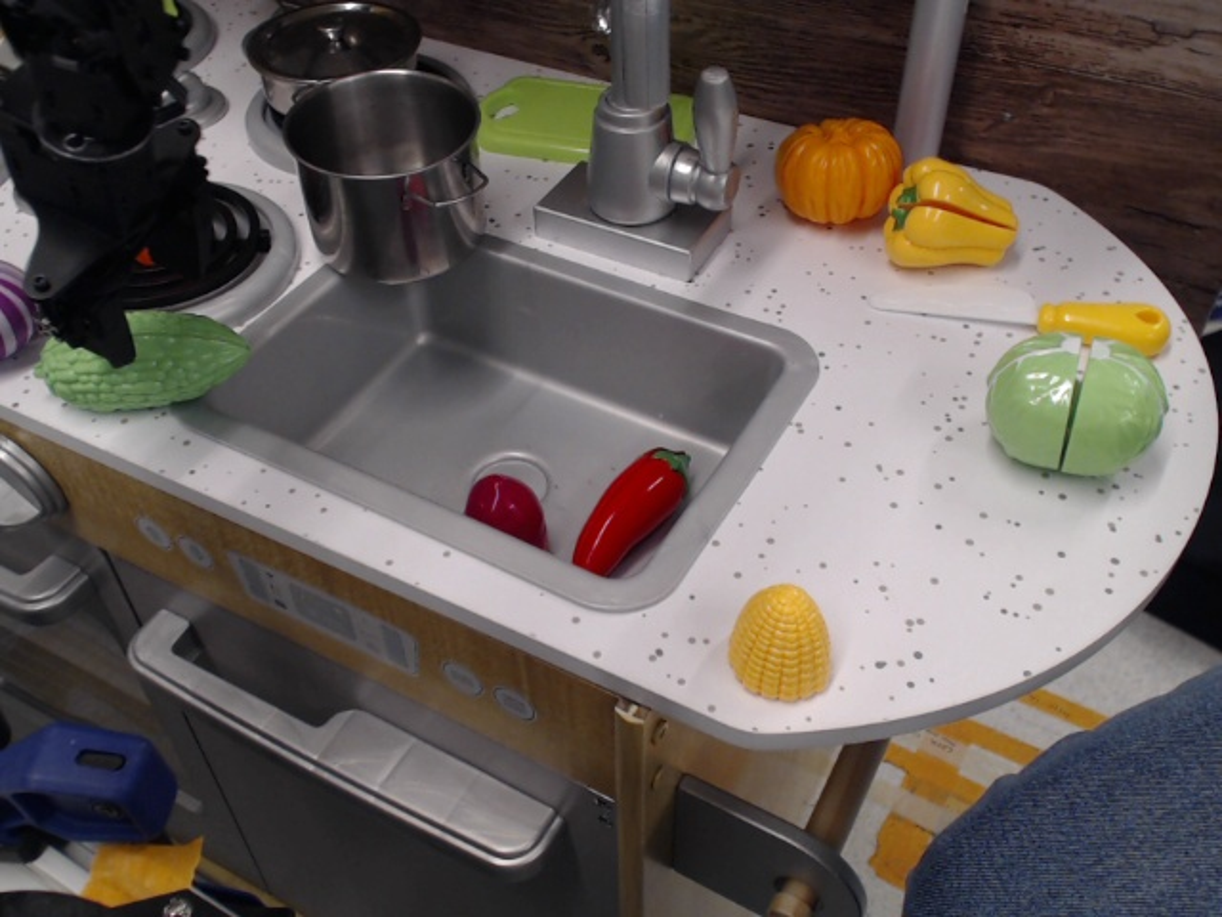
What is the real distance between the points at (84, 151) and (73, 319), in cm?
7.3
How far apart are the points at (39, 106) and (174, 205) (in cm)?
8.0
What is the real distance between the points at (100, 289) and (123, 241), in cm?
2.7
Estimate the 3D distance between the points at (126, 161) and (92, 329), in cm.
7.5
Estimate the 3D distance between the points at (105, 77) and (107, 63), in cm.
0.4
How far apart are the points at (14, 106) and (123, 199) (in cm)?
4.5
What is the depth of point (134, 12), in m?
0.361
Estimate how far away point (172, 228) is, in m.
0.495
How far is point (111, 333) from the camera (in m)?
0.454
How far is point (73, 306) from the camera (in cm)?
43.7
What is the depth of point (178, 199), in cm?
47.6
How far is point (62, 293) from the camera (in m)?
0.432
